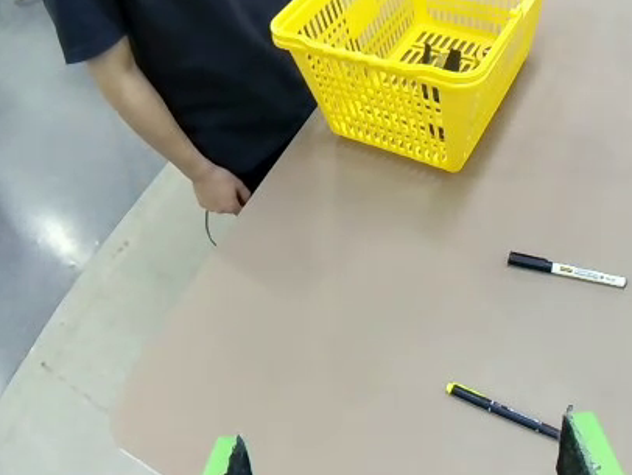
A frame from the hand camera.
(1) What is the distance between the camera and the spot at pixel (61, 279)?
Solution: Approximately 1.91 metres.
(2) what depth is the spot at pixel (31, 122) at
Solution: The depth is 2.53 metres.
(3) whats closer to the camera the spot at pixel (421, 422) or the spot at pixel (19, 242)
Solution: That's the spot at pixel (421, 422).
